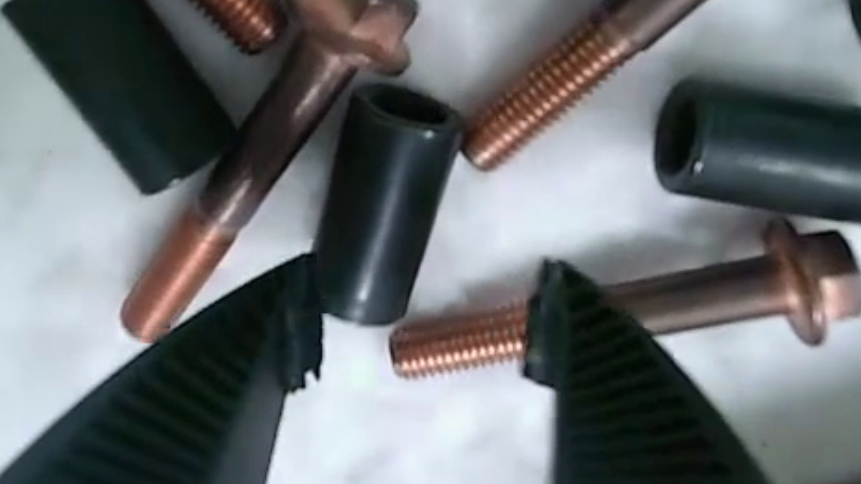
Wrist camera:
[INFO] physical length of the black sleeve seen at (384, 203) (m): 0.04
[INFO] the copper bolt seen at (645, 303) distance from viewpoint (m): 0.14
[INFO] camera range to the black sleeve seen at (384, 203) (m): 0.13
